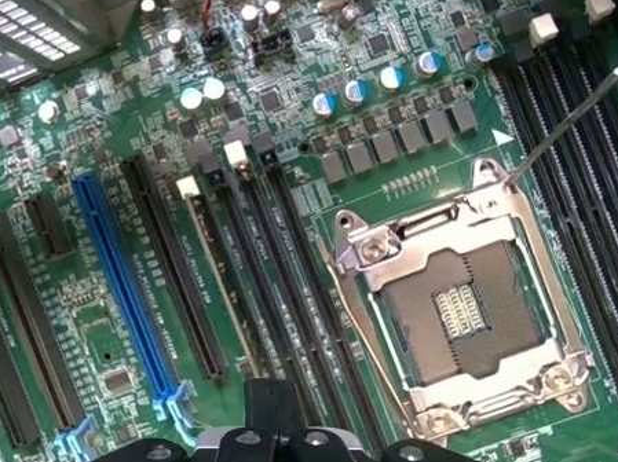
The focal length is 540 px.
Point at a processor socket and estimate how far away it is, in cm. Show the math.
Pixel: (465, 323)
Endpoints: (420, 212), (502, 416)
Apparent span = sqrt((502 - 420)^2 + (416 - 212)^2) = 220 px
Physical span ≈ 8.3 cm
Distance from the camera = focal length * physical span / apparent span = 540 * 8.3 / 220 = 20.4 cm
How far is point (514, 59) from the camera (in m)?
0.187
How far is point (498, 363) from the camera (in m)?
0.203
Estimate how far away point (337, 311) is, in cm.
20.9
